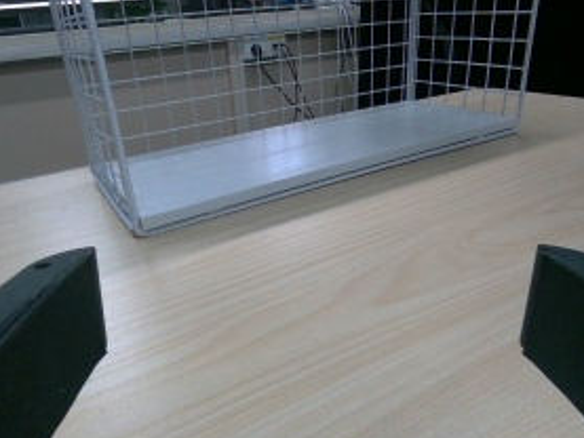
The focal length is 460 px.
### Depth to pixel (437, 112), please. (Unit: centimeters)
54.5 cm

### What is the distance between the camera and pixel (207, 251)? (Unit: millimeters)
284 mm

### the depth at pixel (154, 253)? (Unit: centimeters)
28.6 cm

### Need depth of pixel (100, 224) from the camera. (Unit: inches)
13.0 in

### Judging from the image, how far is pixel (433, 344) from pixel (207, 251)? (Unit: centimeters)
14.7 cm

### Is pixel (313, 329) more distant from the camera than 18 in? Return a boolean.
false

